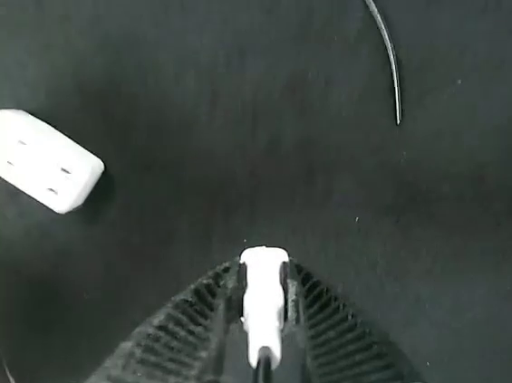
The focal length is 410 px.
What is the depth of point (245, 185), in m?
0.211
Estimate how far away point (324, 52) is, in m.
0.192
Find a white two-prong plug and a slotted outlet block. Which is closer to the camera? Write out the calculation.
White two-prong plug: pixel (264, 302), depth ≈ 12.1 cm
Slotted outlet block: pixel (46, 172), depth ≈ 19.9 cm
Depths: 12.1 < 19.9
Answer: white two-prong plug
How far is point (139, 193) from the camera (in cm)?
21.4
